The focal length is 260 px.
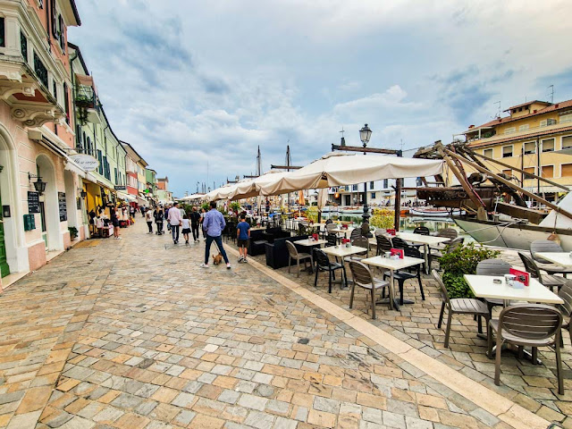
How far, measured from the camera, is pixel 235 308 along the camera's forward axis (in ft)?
15.6

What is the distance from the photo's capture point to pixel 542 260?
5.64 m

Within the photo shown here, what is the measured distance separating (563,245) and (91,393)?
10.6 meters

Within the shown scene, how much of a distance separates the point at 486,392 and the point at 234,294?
4219mm

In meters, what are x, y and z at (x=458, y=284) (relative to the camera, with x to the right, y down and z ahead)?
(2.89, 1.17, 4.41)

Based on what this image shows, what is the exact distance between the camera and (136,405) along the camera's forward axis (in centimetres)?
248

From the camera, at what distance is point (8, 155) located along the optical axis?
6.52 meters

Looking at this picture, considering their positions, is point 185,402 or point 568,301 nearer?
point 185,402

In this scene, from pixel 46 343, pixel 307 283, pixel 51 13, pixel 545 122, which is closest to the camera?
pixel 46 343

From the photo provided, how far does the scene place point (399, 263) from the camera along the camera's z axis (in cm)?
463

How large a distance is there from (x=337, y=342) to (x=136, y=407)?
236cm

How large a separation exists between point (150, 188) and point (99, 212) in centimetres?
5018

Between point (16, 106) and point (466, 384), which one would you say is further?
point (16, 106)

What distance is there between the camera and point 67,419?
2330mm

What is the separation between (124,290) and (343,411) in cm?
530

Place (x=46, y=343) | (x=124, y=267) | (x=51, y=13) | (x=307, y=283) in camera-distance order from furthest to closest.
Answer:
(x=51, y=13) > (x=124, y=267) > (x=307, y=283) > (x=46, y=343)

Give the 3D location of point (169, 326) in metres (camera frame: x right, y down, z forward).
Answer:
(-1.80, 1.73, 4.07)

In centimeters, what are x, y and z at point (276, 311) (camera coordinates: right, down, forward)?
(-16, 170, 462)

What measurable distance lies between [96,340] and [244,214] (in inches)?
216

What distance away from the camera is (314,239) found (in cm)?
709

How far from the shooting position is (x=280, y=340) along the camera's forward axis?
362cm

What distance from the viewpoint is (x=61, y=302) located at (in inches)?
196

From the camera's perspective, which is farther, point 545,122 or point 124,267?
point 545,122
